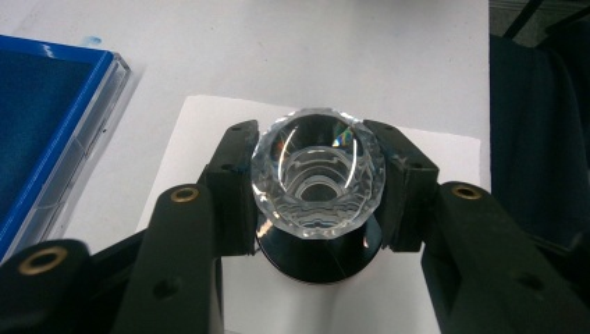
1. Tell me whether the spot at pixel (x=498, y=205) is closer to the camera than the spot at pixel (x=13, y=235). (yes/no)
Yes
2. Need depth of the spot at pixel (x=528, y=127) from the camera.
220 millimeters
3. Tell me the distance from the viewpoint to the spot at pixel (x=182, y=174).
146 millimeters
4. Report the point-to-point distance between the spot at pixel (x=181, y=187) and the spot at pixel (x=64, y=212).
101 millimeters
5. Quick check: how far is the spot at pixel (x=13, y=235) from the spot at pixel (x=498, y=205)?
176 millimeters
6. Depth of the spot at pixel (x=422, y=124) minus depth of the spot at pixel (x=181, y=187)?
68 millimeters
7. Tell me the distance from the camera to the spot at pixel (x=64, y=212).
142 millimeters
